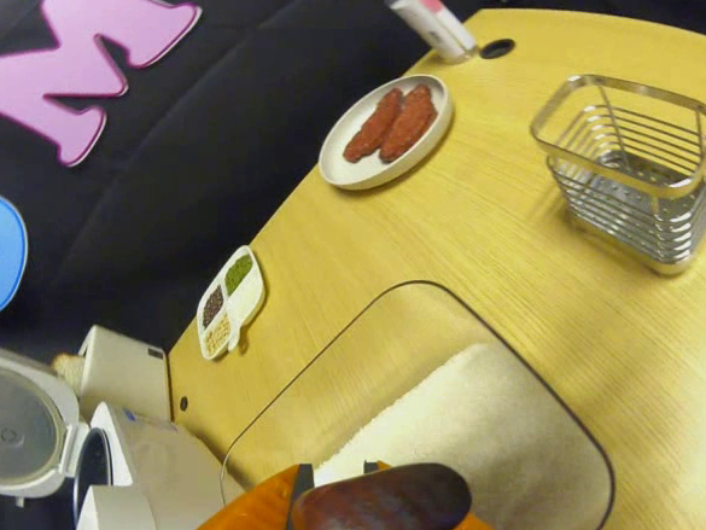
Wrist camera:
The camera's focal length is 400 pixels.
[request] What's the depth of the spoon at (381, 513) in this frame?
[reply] 3.0 in.
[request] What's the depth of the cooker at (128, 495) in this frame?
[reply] 7.6 in.
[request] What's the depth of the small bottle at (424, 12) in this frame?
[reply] 15.4 in.
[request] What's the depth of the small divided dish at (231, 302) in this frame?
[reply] 20.6 in.
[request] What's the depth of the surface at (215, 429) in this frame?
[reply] 16.8 in.
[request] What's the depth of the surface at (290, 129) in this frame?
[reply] 25.6 in.
